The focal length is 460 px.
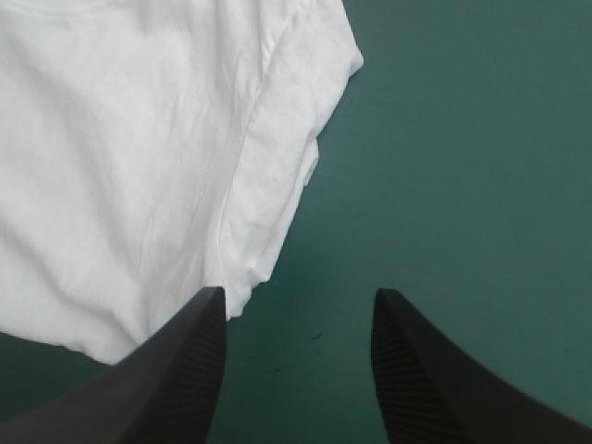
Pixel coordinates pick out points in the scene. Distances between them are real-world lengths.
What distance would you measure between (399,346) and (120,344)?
235 mm

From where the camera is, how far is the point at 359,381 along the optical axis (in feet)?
0.978

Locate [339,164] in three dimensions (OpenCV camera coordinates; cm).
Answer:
(2.9, -2.4, 30.4)

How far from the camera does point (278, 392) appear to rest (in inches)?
11.58

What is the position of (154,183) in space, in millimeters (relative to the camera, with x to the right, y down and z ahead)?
(-88, -11, 289)

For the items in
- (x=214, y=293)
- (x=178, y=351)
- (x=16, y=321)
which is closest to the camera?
(x=178, y=351)

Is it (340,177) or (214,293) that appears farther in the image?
(340,177)

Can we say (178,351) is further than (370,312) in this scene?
No

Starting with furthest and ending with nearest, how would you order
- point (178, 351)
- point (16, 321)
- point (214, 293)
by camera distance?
point (16, 321) → point (214, 293) → point (178, 351)

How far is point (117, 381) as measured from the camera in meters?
0.076

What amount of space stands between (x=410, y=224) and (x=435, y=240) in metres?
0.020

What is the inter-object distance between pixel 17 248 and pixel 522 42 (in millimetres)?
357

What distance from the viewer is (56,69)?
0.947 ft

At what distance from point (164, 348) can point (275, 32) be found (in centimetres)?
23.6

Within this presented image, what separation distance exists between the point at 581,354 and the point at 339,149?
0.696 feet

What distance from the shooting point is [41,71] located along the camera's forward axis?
0.288 meters

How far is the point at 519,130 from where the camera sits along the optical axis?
314 mm

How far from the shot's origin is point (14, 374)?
283 mm

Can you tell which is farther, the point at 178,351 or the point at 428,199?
the point at 428,199

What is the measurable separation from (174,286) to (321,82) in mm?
156

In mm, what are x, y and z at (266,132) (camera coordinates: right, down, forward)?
(-17, -42, 281)

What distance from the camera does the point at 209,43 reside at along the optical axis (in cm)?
29.7

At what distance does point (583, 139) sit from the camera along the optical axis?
316mm

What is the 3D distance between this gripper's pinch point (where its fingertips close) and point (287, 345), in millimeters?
184

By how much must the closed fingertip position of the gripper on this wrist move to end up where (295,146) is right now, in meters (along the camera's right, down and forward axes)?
(-0.001, -0.065, 0.156)

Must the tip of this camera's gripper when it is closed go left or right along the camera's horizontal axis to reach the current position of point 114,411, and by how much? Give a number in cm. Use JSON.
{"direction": "left", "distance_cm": 2.7}

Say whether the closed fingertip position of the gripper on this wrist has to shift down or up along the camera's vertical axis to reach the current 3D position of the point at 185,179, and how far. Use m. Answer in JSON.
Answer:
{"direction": "up", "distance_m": 0.045}
